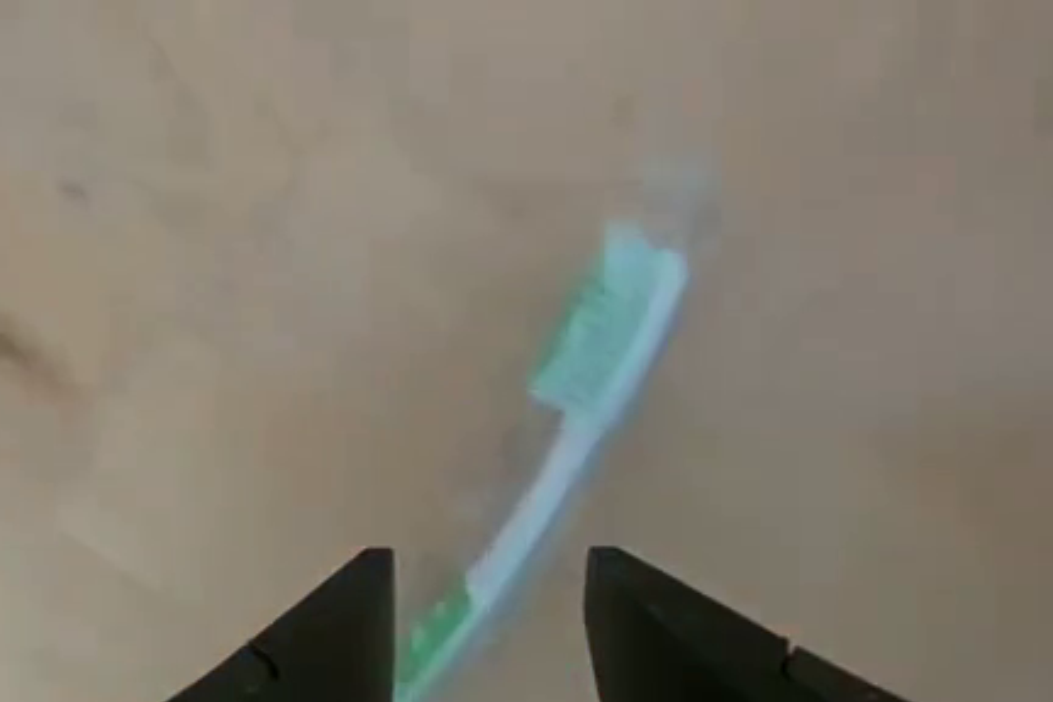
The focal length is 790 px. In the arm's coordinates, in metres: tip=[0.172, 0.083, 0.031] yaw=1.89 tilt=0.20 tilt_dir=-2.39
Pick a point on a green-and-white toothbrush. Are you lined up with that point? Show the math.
Green-and-white toothbrush: at (576, 439)
Spot straight below the gripper: (487, 496)
Gap right in the image: about 0.017 m
Gap up in the image: about 0.012 m
Image right, in the arm's axes = (cos(yaw), sin(yaw)) = (cos(1.89), sin(1.89)) = (-0.314, 0.949)
Image up, in the arm's axes = (-sin(yaw), cos(yaw)) = (-0.949, -0.314)
Move = gap right * image right + gap up * image up = 0.017 * (-0.314, 0.949) + 0.012 * (-0.949, -0.314) = (-0.017, 0.012) m
Target = tip + move = (0.172, 0.083) + (-0.017, 0.012) = (0.155, 0.095) m
Length of the move = sqrt((-0.017)^2 + 0.012^2) = 0.021 m
Lined up (within 0.02 m)? 0.021 >= 0.02, so no
